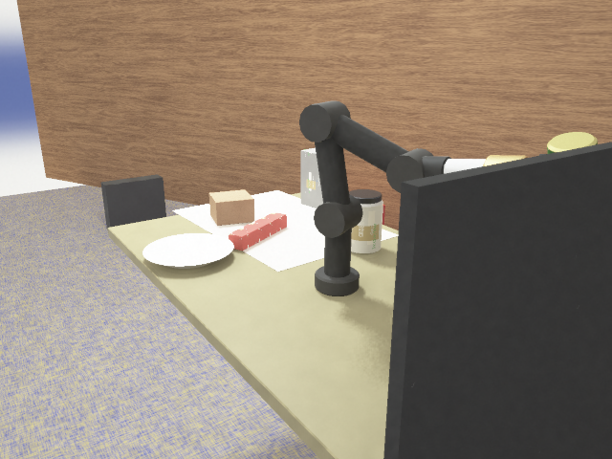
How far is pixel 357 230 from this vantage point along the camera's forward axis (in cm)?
126.3

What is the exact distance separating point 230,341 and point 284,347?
0.095 m

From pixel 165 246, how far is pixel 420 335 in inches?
36.40

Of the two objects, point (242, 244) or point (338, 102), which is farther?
point (242, 244)

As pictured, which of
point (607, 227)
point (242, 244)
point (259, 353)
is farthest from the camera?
point (242, 244)

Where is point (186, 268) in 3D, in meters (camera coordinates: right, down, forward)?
(-0.271, 0.088, 1.200)

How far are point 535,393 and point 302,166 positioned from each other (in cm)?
109.3

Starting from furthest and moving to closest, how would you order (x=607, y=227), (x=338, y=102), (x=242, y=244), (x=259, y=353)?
(x=242, y=244)
(x=338, y=102)
(x=259, y=353)
(x=607, y=227)

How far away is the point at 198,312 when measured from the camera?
1012 millimetres

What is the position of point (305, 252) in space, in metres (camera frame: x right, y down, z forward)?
(-0.002, 0.057, 1.295)

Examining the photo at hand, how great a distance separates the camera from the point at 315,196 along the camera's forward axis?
1.630 metres

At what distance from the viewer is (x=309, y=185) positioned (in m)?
1.638

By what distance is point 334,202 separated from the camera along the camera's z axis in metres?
1.030

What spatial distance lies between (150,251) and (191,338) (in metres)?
1.536

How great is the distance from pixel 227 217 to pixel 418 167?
69.4 cm

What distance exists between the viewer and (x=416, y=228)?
1.491 ft

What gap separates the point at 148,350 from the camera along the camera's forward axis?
8.497 feet

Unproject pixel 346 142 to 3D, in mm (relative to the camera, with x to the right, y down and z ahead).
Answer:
(75, -161, 989)

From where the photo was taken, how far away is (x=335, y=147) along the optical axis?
1.006m

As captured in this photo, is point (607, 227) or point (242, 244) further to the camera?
point (242, 244)

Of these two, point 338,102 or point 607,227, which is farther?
point 338,102

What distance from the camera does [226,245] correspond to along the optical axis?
1.295 m

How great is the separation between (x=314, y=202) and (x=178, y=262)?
21.46 inches
